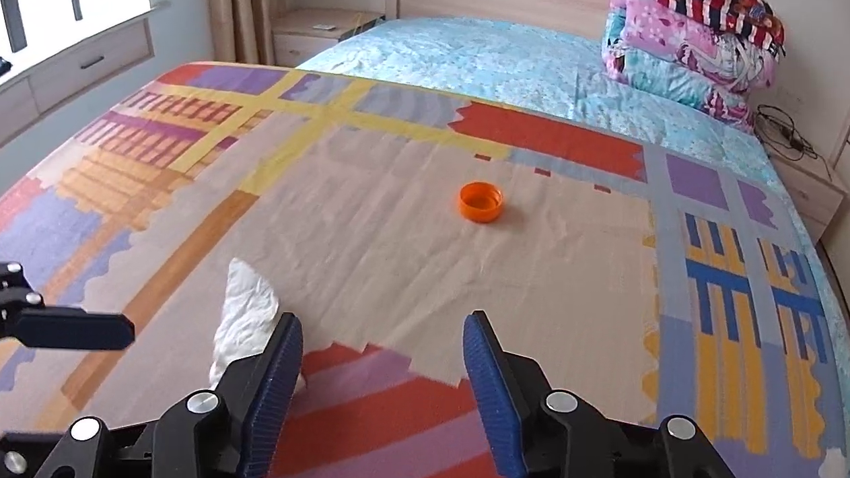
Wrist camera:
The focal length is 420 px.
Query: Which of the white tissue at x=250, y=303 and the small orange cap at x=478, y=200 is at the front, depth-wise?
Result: the white tissue
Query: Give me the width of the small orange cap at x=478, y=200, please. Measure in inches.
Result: about 1.2 inches
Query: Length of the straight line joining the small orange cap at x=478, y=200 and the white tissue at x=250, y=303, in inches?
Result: about 6.5 inches
